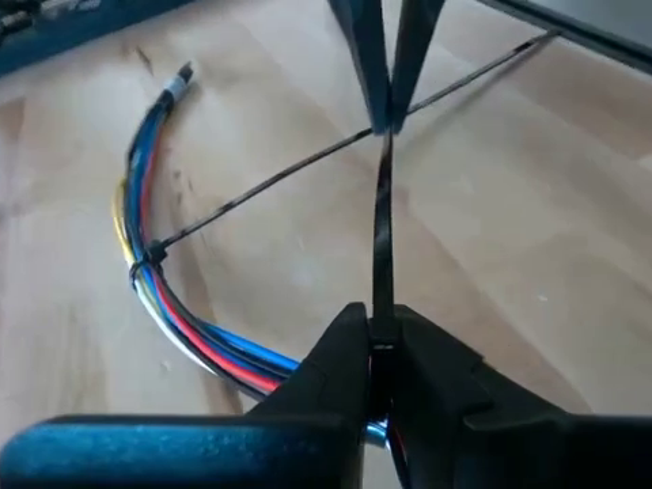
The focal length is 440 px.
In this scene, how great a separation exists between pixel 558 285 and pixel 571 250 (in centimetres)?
1.7

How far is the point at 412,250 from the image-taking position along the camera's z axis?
172 mm

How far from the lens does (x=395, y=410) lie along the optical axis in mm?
88

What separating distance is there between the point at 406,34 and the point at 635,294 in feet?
0.377

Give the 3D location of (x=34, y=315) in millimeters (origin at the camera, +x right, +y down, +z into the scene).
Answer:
(-126, 31, 191)

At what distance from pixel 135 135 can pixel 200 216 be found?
9.5 centimetres

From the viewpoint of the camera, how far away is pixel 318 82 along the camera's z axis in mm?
272

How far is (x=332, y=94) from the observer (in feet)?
0.853

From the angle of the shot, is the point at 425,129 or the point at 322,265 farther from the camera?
the point at 425,129

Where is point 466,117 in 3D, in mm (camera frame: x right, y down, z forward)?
(70, -63, 219)

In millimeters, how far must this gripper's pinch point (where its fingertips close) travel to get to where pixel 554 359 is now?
64

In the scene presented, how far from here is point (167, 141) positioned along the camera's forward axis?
0.865 feet

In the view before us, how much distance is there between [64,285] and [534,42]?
0.278m

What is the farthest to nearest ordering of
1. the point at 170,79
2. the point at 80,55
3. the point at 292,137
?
the point at 80,55
the point at 170,79
the point at 292,137

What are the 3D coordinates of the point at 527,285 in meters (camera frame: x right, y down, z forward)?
(0.070, 0.014, 0.151)

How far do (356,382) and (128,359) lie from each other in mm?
129

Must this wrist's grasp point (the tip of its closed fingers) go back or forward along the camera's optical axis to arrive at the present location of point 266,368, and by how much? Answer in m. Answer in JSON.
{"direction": "forward", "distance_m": 0.030}

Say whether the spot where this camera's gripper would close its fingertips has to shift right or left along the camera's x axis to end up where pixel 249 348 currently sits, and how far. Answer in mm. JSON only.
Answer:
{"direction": "left", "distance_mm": 39}

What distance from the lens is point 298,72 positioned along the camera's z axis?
0.936 feet

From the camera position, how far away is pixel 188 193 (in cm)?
22.6

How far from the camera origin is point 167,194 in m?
0.228

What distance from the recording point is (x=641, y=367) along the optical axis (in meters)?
0.126

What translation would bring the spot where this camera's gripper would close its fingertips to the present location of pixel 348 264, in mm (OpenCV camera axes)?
(-3, -12, 65)

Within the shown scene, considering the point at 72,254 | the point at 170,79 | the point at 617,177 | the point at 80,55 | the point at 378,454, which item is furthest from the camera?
the point at 80,55

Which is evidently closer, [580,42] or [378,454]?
[378,454]

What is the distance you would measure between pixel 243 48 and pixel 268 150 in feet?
0.445

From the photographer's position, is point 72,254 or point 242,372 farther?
point 72,254
